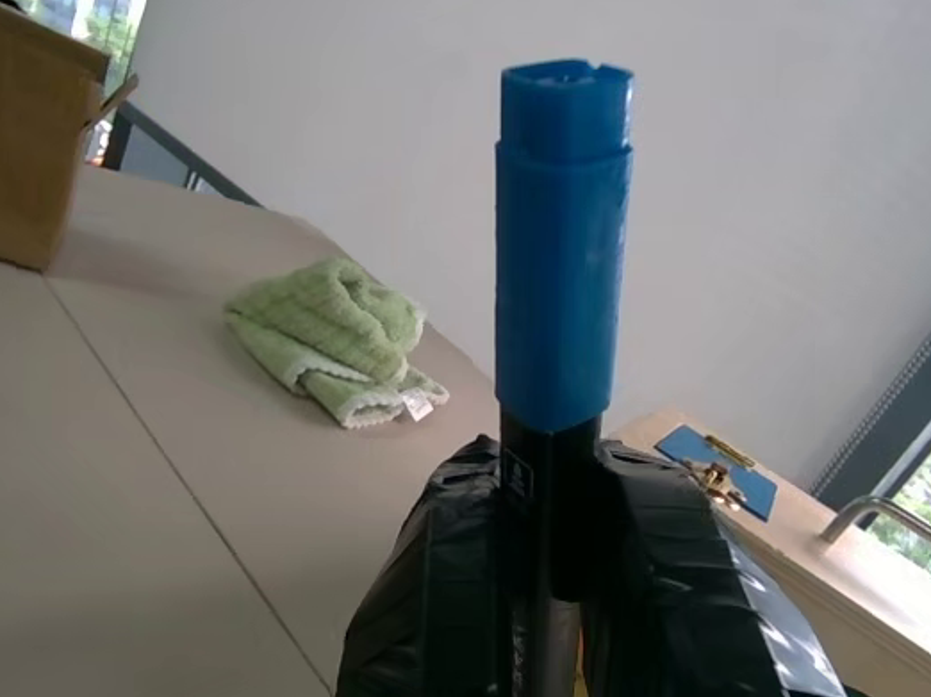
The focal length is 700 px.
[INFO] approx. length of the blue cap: 4 centimetres
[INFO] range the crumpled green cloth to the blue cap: 40 centimetres
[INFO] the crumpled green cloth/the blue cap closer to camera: the blue cap
